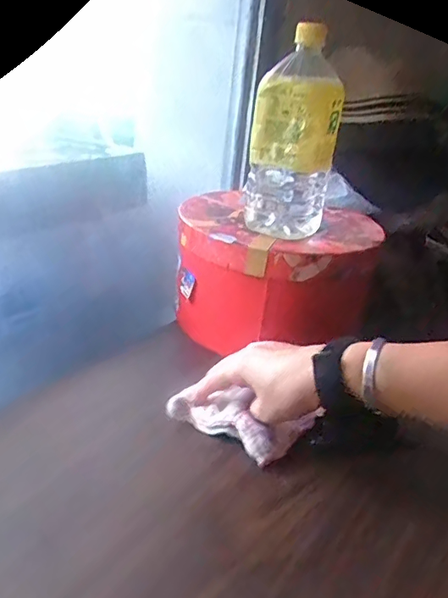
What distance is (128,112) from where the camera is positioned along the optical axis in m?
1.057

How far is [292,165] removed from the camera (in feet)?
1.833

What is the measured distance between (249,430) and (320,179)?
0.334m

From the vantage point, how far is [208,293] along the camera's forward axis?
2.008ft

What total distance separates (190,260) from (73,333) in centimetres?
25.2

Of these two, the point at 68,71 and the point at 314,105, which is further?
the point at 68,71

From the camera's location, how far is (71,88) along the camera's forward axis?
3.738ft

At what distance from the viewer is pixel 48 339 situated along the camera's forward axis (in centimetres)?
74.7

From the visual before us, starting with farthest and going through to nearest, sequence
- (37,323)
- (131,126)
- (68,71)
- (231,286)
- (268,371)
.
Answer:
(68,71), (131,126), (37,323), (231,286), (268,371)

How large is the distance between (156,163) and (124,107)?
155mm

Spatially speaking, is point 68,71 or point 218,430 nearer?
point 218,430

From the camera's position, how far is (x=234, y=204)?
72.7cm

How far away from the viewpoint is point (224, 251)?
0.571 metres

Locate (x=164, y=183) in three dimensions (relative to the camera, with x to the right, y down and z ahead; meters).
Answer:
(-0.123, -0.239, 1.026)

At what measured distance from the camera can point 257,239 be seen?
57.3cm

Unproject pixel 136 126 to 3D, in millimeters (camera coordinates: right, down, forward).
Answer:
(-183, -361, 1039)

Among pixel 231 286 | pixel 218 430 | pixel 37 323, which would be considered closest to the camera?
pixel 218 430

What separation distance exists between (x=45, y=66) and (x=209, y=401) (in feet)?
3.385

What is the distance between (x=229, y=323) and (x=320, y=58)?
1.070 feet

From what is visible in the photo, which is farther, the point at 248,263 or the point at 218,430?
the point at 248,263

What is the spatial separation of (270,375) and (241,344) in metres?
0.193

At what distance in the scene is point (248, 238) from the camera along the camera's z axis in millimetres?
581

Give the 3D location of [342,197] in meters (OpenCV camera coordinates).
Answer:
(0.189, -0.161, 0.787)
